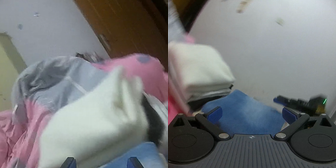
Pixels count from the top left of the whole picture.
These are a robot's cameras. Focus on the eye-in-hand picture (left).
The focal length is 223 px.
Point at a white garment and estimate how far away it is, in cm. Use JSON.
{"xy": [95, 123], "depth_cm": 35.4}
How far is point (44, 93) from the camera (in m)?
0.82
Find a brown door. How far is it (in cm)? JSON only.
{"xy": [118, 5], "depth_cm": 228.2}
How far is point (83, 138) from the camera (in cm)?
35.8
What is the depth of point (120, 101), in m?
0.38
